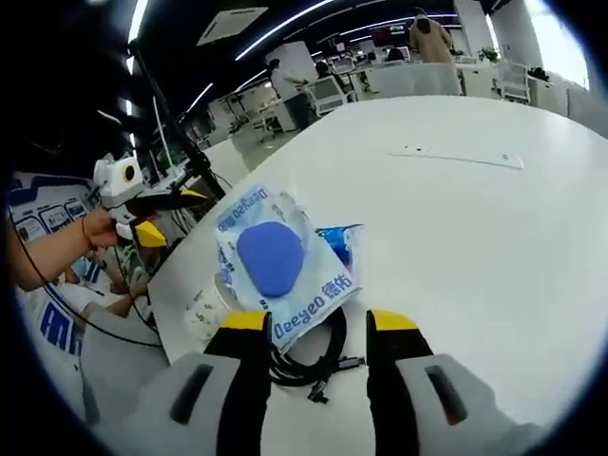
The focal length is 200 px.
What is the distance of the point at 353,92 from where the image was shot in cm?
255.3

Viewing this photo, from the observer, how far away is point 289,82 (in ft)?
9.359

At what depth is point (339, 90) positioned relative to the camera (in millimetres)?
2269

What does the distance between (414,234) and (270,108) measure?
4.705m

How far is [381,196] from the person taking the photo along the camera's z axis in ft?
1.015

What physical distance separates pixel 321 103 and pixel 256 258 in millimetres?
2854

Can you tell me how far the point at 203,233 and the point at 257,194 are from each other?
0.920 ft

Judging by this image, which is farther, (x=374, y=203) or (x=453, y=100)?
(x=453, y=100)

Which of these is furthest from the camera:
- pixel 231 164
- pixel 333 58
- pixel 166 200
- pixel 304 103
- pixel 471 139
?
pixel 304 103

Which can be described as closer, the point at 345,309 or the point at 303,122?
the point at 345,309

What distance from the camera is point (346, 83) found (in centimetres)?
285.7

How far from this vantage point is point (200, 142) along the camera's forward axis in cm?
468.9

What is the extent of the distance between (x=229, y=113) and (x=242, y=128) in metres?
0.724

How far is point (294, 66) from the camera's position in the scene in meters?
4.082

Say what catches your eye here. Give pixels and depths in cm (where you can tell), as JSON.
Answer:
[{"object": "flat strip", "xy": [456, 157], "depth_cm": 30.5}, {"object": "packet", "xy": [277, 261], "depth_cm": 22.0}, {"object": "coiled cable", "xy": [318, 359]}, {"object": "cup", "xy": [201, 309], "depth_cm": 19.7}]

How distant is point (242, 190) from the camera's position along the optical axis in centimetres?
56.2

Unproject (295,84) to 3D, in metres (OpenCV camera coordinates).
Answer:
(-0.322, -2.364, 2.885)

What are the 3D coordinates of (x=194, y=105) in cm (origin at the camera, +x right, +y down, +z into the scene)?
(-329.6, -314.6, 410.9)
